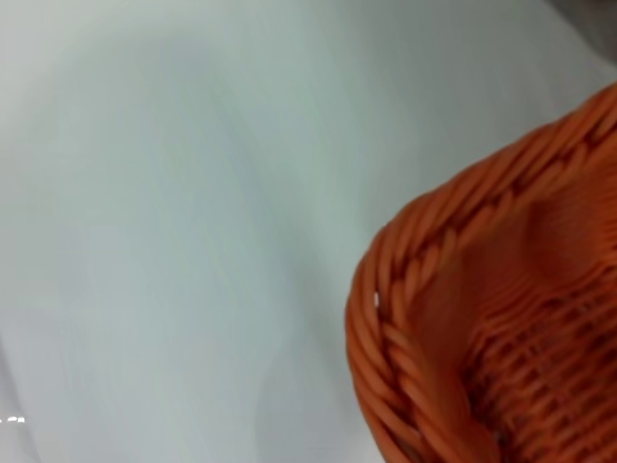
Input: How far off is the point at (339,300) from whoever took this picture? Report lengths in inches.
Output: 10.4 in or so.
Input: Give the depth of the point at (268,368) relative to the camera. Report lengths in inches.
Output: The depth is 10.3 in.
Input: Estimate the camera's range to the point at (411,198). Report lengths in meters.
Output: 0.271 m, roughly.
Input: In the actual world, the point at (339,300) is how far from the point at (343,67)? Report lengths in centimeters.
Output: approx 8.5 cm
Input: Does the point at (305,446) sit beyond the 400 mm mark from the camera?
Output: no
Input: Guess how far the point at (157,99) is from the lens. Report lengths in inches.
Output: Somewhere near 11.1 in.
